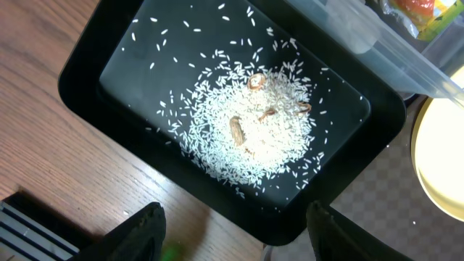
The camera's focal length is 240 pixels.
Prompt: how much do we translate the arm in the plane perpendicular to the gripper's axis to target the black tray at (113,90)
[inches]
Response: left 5.0, up 0.1

Prompt: How much farther forward along the tool axis is the black tray at (113,90) than the fingertips (inches)?
Response: 6.7

